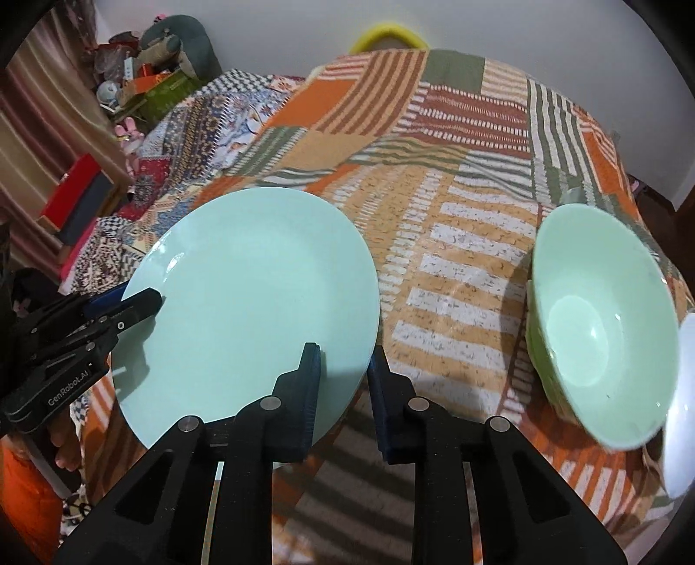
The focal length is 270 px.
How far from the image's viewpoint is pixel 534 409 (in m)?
0.11

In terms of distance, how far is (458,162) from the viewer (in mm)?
228

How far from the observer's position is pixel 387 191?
0.21 metres

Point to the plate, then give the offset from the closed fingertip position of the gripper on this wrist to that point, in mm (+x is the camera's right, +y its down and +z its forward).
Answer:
(256, 296), offset (-49, -32, 21)

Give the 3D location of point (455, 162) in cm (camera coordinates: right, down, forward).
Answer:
(11.3, -12.4, 22.7)

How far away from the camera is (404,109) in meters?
0.35

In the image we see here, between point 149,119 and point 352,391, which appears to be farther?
point 149,119

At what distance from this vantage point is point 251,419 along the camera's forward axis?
69mm

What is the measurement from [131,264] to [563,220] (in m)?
0.62

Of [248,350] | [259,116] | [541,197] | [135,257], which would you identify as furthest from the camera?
[259,116]

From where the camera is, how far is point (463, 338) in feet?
0.48

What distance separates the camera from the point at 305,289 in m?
0.14

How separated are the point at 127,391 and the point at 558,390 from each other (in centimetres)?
23.9

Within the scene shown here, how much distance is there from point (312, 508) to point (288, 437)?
0.10 m

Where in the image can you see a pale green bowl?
(595, 322)

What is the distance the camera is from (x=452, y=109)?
0.33 metres

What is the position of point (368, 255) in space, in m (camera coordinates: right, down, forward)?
(0.014, -0.016, 0.130)

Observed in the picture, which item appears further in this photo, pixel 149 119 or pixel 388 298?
pixel 149 119

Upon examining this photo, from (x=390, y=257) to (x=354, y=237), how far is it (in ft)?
0.17
